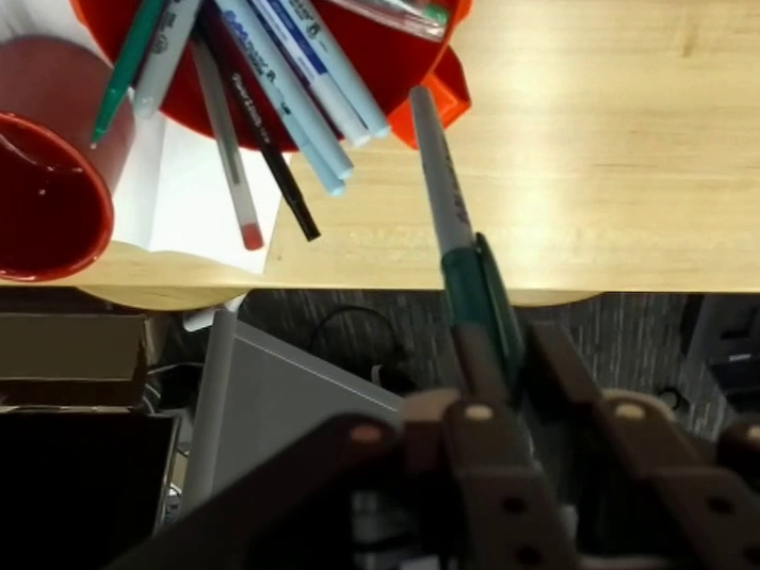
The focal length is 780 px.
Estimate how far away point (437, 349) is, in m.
1.856
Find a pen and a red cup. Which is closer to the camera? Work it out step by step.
Pen: at (210, 75), depth ≈ 30.7 cm
Red cup: at (1, 176), depth ≈ 38.3 cm
Depths: 30.7 < 38.3
Answer: pen
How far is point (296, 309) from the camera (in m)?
1.759
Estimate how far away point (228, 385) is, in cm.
134.4
